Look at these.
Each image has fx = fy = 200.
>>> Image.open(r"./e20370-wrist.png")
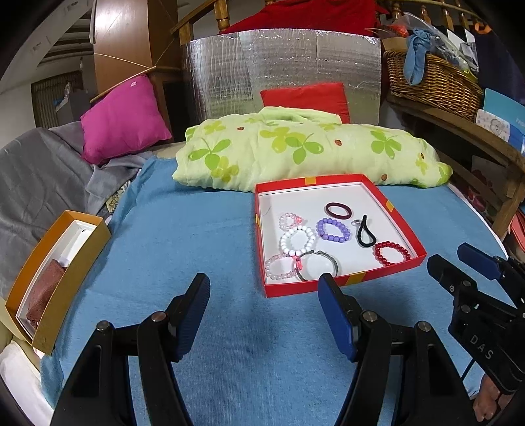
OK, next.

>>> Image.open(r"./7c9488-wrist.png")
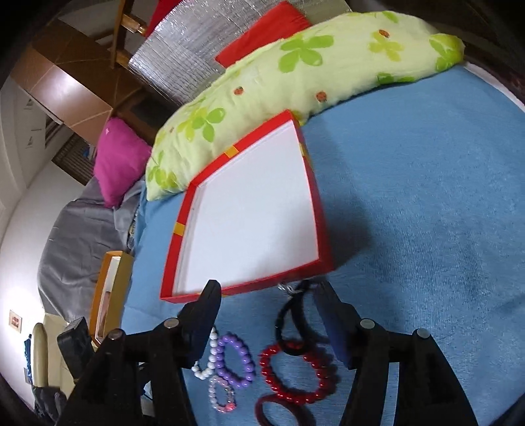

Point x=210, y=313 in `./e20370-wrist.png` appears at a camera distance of 9.2 inches.
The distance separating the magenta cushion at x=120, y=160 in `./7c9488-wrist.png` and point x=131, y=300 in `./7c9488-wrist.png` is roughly 23.9 inches.
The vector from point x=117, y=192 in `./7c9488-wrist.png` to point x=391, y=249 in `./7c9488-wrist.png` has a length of 38.8 inches.
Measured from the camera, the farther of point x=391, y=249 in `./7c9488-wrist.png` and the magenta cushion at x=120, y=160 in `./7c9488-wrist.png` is the magenta cushion at x=120, y=160 in `./7c9488-wrist.png`.
